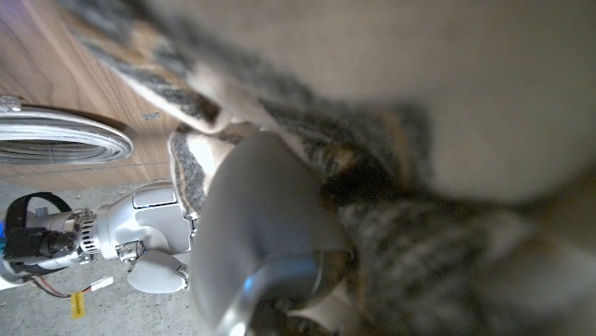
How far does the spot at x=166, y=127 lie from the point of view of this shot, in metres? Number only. 0.300
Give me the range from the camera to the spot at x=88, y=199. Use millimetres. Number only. 588
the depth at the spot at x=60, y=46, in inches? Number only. 5.8
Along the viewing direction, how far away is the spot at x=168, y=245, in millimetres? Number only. 276
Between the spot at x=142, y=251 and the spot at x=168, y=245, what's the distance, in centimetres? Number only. 2.8
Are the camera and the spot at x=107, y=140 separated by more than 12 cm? yes
